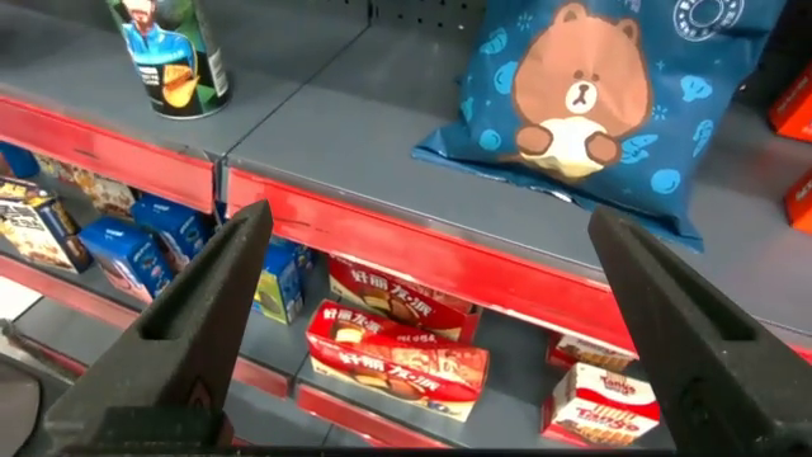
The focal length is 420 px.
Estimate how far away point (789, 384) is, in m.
0.066
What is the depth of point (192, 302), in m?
0.084
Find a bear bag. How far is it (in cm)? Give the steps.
Position in the image: (596, 102)
Endpoints: (479, 37), (720, 118)
Size in pixels = √((720 - 479)² + (118 - 37)²) = 254 px
Physical size ≈ 15.5 cm
Depth = focal length · physical size / size in pixels = 420 · 15.5 / 254 = 25.6 cm
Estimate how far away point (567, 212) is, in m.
0.285
